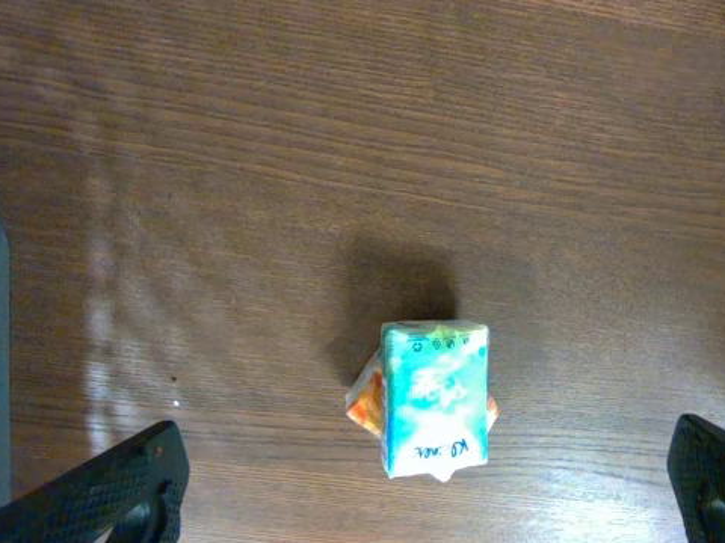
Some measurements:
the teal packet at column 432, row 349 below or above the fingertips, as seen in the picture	above
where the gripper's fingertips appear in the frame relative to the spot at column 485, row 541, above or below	above
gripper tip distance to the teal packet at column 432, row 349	14.2 cm
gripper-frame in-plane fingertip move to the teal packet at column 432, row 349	right by 0.1 cm and down by 6.6 cm
